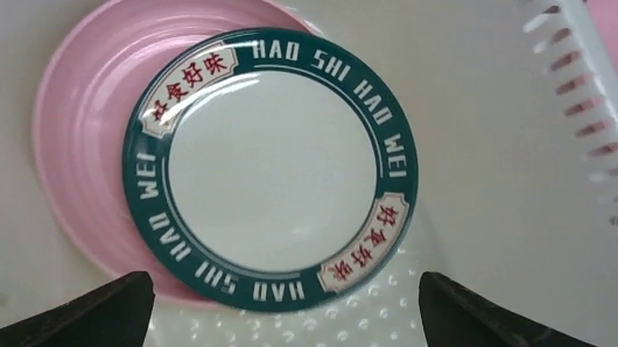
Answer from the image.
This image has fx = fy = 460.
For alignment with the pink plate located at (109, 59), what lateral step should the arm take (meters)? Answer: left: 0.113 meters
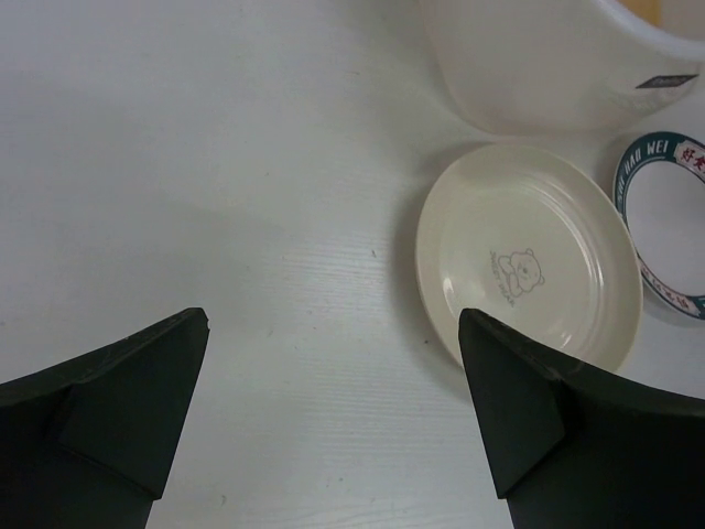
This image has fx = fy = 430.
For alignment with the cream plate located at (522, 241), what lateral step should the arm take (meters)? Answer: right: 0.140 meters
